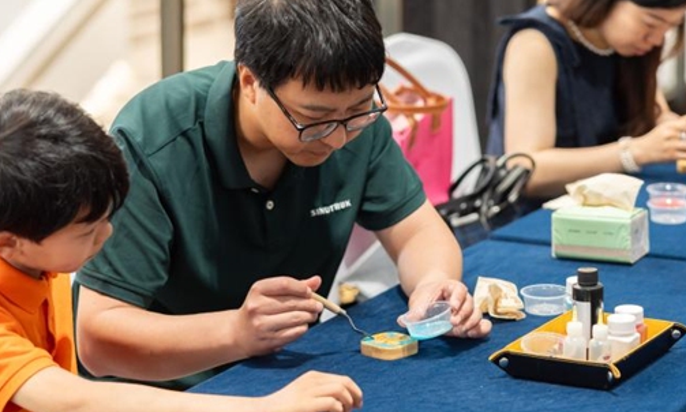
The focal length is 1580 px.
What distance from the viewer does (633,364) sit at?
194 centimetres

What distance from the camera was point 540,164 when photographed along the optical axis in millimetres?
3201

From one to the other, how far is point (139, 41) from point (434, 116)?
3511mm

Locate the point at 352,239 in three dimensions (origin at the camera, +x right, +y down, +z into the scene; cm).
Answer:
(2, 6, 291)

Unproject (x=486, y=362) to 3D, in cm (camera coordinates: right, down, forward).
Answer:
(18, 20, 203)

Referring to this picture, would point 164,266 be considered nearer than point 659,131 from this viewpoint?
Yes

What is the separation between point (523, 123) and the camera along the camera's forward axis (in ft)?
10.8

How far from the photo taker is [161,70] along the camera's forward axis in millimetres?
3882

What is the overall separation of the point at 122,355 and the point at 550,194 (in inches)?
52.4

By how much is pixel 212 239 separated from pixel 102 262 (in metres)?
0.22

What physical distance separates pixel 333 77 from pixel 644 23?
52.5 inches

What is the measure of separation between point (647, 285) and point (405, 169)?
1.43 feet

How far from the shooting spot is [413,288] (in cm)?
234

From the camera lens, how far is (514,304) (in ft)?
7.30

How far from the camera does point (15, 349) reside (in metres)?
1.80

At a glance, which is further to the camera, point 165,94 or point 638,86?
point 638,86

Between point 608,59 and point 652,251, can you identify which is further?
point 608,59

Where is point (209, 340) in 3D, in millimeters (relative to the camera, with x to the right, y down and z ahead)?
(-174, 176, 2079)

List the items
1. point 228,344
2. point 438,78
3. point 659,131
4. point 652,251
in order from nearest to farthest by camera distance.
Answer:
point 228,344 → point 652,251 → point 659,131 → point 438,78

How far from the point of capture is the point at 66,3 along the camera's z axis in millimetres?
6241

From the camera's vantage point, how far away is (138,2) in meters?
6.30

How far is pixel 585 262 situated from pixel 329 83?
68 centimetres

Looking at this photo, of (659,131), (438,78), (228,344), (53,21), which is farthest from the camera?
(53,21)
